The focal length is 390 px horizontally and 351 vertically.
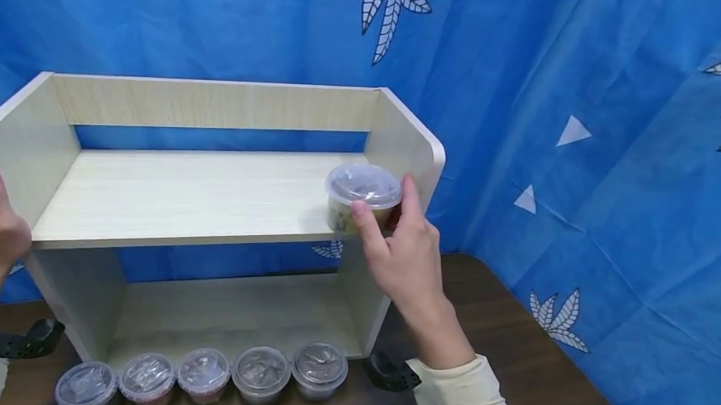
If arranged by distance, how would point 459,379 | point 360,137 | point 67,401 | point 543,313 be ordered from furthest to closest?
point 543,313 > point 360,137 > point 67,401 > point 459,379

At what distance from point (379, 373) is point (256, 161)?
352 mm

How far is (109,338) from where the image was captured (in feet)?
1.746

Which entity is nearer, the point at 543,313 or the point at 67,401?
the point at 67,401

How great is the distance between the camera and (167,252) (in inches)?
24.70

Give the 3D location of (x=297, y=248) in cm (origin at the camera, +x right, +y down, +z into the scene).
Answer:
(-11.8, 9.4, 72.5)

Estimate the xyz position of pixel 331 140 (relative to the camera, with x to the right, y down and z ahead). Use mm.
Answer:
(-44, -99, 591)

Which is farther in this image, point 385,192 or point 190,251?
point 190,251

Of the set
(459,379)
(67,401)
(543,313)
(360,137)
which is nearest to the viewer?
(459,379)

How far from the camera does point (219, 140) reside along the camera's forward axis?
1.772 ft

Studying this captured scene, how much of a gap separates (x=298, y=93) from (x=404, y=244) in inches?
10.76

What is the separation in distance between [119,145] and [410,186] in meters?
0.384

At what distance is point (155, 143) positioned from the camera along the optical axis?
512 mm

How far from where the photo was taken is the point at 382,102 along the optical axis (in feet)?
1.733

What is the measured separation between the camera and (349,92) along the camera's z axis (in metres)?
0.533

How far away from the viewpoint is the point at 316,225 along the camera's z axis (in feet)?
1.429

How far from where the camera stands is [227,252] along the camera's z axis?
26.38 inches

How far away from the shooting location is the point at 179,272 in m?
0.647

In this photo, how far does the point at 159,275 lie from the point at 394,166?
450 mm

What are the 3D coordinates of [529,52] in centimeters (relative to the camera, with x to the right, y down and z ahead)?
(25.8, -25.4, 68.4)

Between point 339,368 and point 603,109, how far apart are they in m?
0.576

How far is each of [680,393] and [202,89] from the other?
74.7 centimetres

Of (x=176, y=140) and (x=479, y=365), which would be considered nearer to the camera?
(x=479, y=365)
